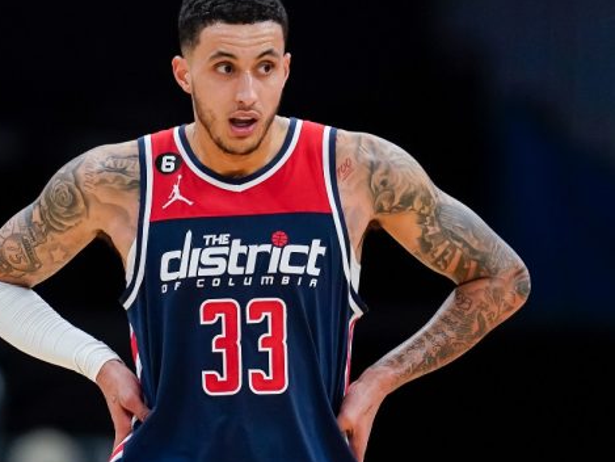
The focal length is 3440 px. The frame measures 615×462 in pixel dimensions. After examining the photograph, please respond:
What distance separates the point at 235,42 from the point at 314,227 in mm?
652

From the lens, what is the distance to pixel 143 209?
11.0 metres

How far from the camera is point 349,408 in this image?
35.6 ft

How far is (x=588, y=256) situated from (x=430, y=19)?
3793mm

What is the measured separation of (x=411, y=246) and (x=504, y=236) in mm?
14933

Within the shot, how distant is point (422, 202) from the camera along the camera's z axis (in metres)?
11.2

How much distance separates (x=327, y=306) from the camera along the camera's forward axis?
1084 centimetres

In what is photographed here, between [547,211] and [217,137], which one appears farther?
[547,211]

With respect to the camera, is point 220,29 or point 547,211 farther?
point 547,211

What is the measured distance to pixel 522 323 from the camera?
2644 cm

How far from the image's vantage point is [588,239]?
24786 millimetres

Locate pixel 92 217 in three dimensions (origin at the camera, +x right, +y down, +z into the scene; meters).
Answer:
(-0.70, -0.04, 11.22)

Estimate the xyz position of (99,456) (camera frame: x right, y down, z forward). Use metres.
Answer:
(-1.53, 1.65, 25.27)

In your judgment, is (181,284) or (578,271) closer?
(181,284)

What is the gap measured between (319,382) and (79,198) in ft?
3.62

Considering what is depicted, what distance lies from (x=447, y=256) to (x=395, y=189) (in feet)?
1.18

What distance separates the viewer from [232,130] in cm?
1077

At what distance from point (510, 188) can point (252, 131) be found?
1606cm

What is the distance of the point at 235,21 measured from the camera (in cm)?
1071

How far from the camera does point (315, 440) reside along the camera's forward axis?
424 inches

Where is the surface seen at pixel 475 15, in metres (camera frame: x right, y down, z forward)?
(1.33, -1.71, 27.20)
